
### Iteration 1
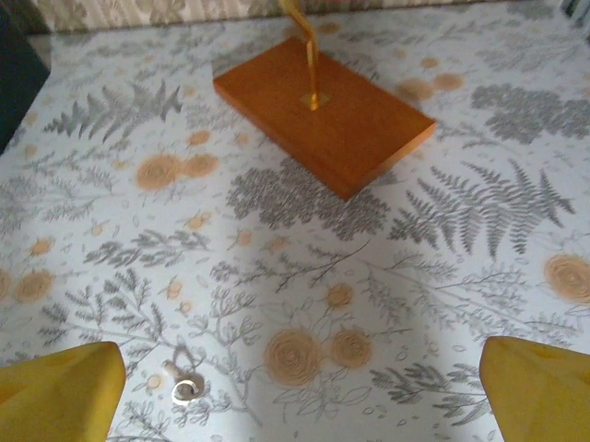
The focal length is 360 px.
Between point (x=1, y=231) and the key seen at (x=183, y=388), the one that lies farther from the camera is point (x=1, y=231).

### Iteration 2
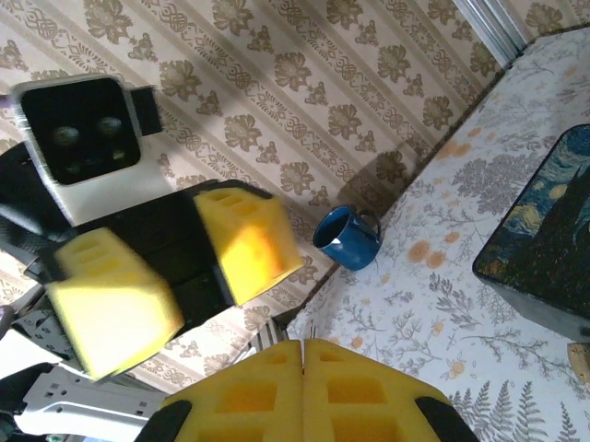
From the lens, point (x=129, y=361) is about 10.9 cm away.
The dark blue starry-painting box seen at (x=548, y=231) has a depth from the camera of 29.7 cm.

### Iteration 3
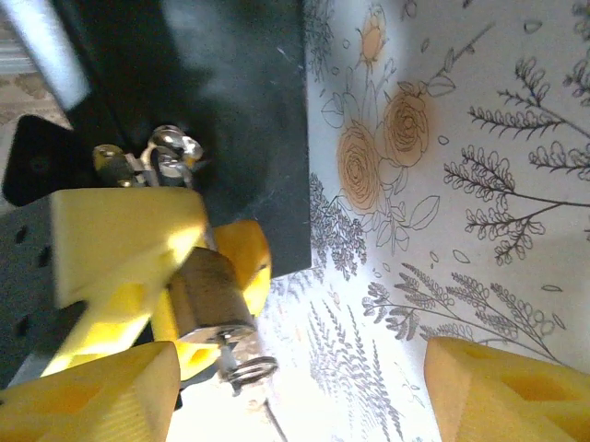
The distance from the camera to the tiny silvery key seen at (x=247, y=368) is 9.8 cm.
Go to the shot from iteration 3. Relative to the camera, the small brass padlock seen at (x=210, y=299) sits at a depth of 9.8 cm.
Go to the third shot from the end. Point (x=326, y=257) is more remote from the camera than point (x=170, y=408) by 5.3 cm.

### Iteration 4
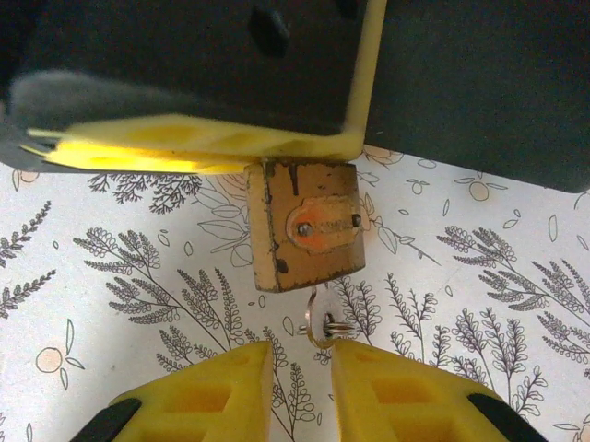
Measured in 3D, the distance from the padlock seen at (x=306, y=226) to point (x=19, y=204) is 12.7 cm.
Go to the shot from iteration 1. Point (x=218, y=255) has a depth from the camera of 29.7 cm.
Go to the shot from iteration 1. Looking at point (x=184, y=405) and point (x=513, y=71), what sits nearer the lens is point (x=184, y=405).
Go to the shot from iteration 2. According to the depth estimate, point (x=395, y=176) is 74.5 cm from the camera.
